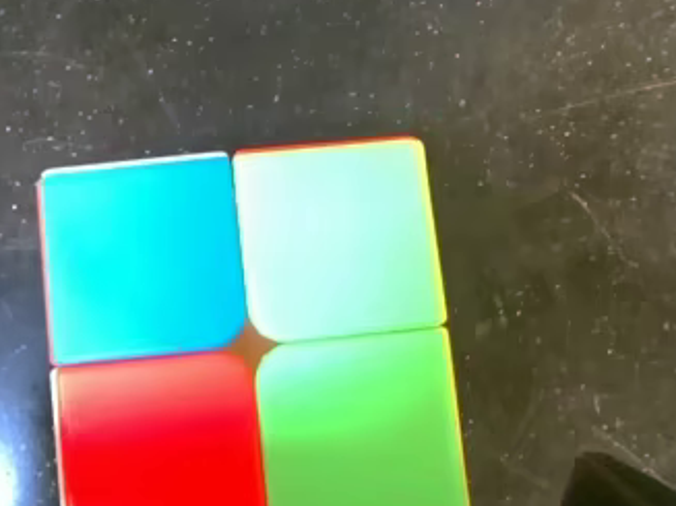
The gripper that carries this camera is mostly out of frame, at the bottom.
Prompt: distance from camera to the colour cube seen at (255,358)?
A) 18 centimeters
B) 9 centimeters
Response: B)

